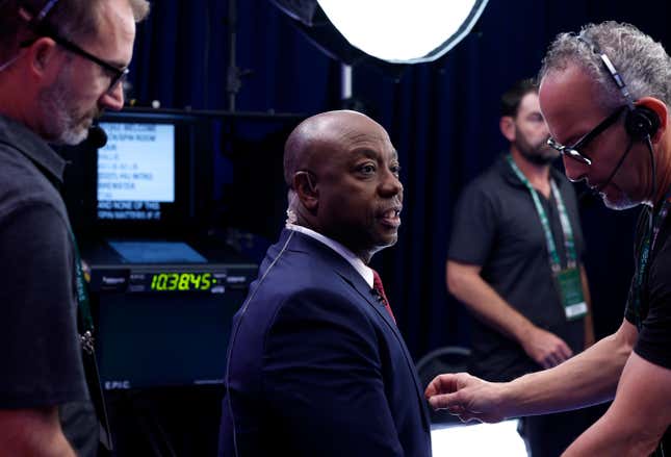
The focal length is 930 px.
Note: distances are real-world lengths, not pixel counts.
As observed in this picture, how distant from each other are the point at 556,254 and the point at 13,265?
8.13ft

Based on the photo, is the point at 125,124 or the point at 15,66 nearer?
the point at 15,66

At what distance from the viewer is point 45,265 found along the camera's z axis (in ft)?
3.36

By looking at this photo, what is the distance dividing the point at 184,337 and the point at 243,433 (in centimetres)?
103

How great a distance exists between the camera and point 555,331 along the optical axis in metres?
3.19

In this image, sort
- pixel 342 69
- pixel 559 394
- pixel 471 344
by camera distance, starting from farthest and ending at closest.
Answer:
pixel 471 344, pixel 342 69, pixel 559 394

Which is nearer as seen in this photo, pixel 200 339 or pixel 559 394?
pixel 559 394

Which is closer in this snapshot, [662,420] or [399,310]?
[662,420]

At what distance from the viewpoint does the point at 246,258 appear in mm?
2486

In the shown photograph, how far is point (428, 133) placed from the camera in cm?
389

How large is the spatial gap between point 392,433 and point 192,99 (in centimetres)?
225

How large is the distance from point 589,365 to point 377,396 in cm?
71

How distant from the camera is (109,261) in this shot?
2344mm

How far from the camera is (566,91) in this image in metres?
1.59

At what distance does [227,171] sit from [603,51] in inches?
59.3

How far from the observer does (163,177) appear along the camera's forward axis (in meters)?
2.73

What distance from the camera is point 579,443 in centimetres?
152

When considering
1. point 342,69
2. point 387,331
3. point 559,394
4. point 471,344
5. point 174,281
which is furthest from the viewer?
point 471,344

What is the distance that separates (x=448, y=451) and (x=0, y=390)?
91 centimetres

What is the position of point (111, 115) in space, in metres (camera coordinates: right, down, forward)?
(-0.63, -0.32, 2.61)

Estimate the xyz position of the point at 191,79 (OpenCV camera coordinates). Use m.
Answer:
(-0.52, -0.53, 3.35)

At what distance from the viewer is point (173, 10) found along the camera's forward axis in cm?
332

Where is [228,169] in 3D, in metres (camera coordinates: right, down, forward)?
(-0.33, -0.18, 2.85)
